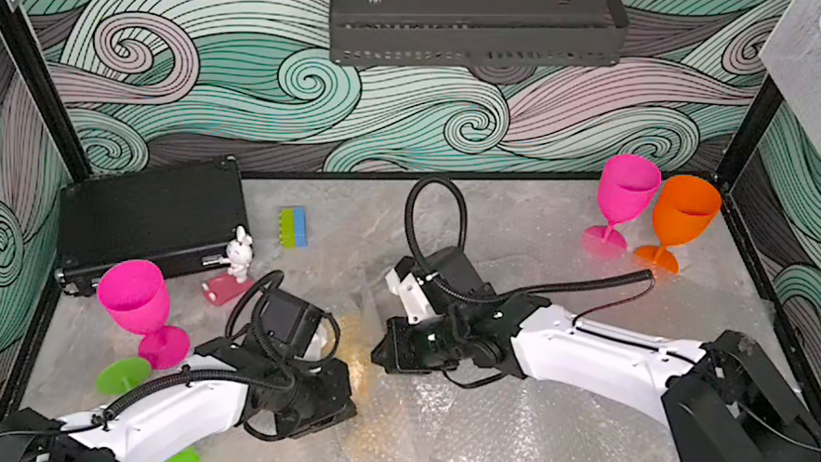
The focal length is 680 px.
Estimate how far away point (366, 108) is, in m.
1.164
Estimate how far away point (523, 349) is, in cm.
64.8
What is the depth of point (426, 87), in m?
1.136
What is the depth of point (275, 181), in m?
1.232
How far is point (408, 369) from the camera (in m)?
0.803
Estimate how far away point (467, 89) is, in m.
1.153
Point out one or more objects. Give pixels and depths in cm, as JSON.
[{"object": "bubble wrapped orange glass", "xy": [685, 208], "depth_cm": 97.9}, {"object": "black ribbed case", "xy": [184, 213], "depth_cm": 119.7}]
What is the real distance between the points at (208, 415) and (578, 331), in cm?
33.8
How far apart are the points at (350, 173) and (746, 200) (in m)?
0.724
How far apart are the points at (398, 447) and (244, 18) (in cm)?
67.3
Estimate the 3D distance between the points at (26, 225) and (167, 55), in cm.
35.6
